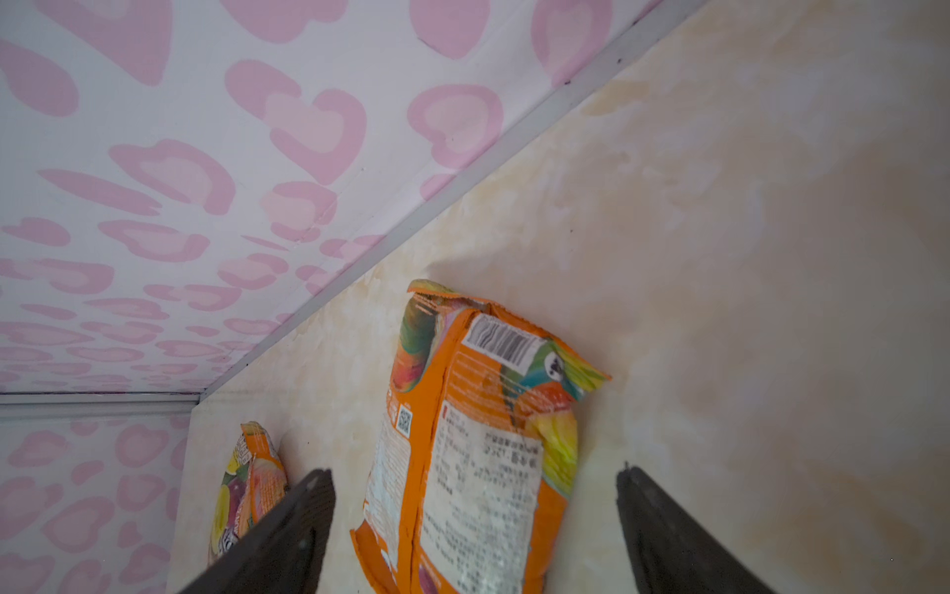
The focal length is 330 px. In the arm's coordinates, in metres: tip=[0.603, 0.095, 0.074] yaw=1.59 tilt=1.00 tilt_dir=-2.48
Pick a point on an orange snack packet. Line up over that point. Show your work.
Orange snack packet: at (473, 471)
Spot straight below the gripper: (534, 472)
Offset right in the picture ≈ -0.021 m
Offset up in the picture ≈ -0.001 m
Picture right, in the arm's axes = (cos(yaw), sin(yaw)) = (cos(1.59), sin(1.59)) = (-0.019, 1.000)
Picture up, in the arm's axes = (-sin(yaw), cos(yaw)) = (-1.000, -0.019)
Move = offset right * picture right + offset up * picture up = -0.021 * (-0.019, 1.000) + (-0.001) * (-1.000, -0.019) = (0.001, -0.021) m
Target = tip + move = (0.603, 0.095) + (0.001, -0.021) = (0.604, 0.074) m
Distance to move = sqrt(0.001^2 + (-0.021)^2) = 0.021 m
Lined up before moving (within 0.02 m)? 0.021 >= 0.02, so no
